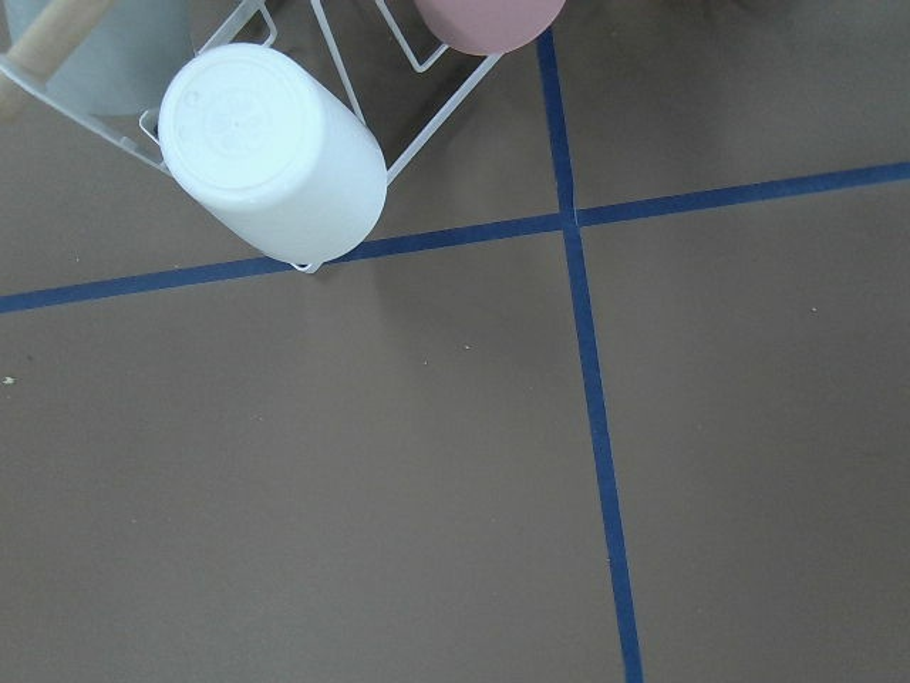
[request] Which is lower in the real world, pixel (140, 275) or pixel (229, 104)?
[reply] pixel (140, 275)
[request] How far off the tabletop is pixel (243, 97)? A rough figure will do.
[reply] ~0.16 m
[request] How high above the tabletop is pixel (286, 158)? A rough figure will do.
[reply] ~0.16 m
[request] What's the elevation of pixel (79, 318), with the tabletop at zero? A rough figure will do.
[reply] ~0.00 m
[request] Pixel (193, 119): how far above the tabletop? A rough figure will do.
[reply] ~0.17 m
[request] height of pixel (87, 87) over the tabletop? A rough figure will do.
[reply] ~0.11 m
